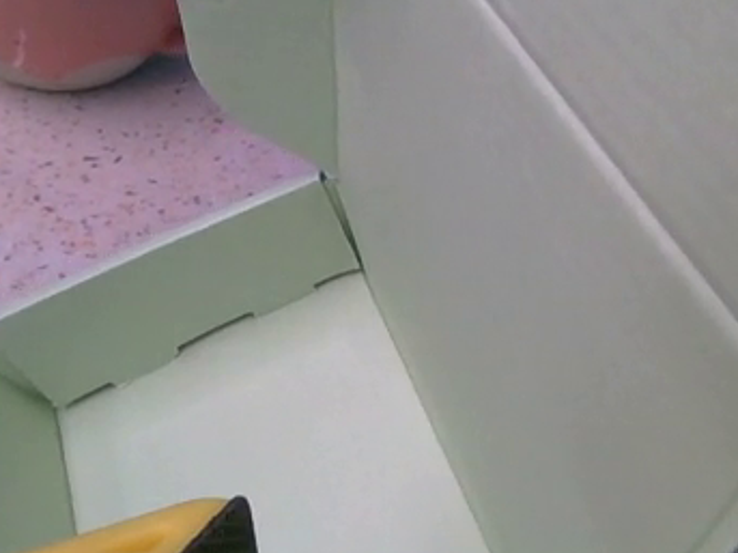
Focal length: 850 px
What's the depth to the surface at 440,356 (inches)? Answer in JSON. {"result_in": 7.5}
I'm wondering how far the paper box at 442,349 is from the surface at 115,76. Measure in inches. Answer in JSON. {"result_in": 9.2}
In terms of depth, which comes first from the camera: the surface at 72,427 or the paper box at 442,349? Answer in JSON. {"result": "paper box at 442,349"}
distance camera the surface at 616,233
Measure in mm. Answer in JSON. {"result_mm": 93}
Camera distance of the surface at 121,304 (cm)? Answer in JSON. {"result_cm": 24.1}
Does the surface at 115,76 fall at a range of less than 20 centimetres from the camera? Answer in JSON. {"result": false}
